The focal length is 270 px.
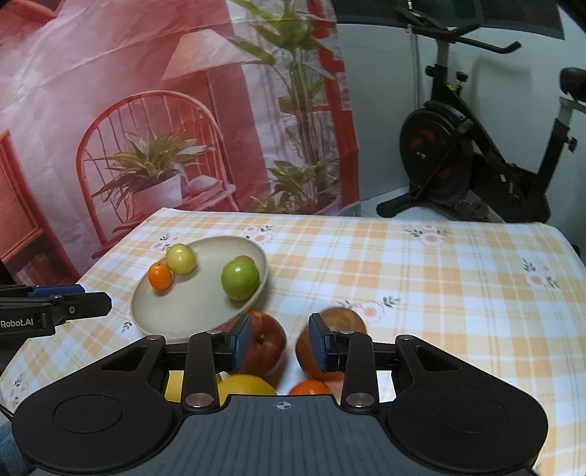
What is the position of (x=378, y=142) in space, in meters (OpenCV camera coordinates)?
(0.525, -0.605, 1.315)

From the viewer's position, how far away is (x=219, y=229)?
50.7 cm

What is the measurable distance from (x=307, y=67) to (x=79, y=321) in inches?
35.74

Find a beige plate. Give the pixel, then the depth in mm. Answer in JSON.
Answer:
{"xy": [176, 311], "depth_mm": 336}

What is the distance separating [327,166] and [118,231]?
718 mm

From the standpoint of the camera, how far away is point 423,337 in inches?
9.28

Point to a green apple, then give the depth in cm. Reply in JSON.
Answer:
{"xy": [240, 279], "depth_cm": 31.1}

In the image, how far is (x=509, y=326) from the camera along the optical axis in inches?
8.13

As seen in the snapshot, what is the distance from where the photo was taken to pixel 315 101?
79.5 cm

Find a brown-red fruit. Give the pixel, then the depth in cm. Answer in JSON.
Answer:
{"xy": [345, 320], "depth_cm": 20.8}

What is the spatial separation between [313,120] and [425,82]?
3.104 ft

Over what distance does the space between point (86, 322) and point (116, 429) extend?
1.401ft

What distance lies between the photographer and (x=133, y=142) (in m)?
0.58

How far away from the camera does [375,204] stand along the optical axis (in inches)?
55.89

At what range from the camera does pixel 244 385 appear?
188 mm

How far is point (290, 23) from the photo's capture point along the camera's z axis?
61.9cm

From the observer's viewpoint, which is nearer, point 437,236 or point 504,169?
point 437,236

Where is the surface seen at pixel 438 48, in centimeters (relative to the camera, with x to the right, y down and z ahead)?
(66.1, -86.8, 74.6)

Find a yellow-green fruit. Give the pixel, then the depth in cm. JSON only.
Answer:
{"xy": [180, 258], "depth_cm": 37.4}

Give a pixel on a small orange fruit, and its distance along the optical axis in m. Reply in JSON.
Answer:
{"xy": [310, 388], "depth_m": 0.192}

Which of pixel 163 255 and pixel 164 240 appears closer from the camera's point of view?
pixel 163 255

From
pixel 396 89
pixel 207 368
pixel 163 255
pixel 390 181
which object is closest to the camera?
pixel 207 368

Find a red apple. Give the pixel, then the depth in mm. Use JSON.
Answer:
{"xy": [266, 346], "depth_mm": 222}
